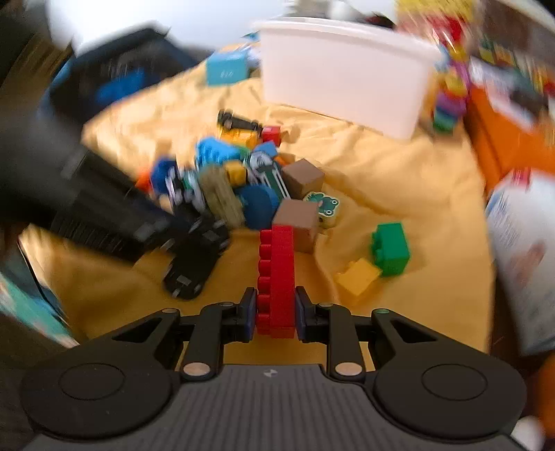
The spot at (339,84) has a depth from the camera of 28.4 cm.
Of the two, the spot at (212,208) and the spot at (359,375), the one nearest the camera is the spot at (359,375).
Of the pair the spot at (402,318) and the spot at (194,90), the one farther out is the spot at (194,90).
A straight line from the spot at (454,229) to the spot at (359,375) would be 20.8 cm long.
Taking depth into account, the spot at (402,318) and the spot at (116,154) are 35.1 cm apart.
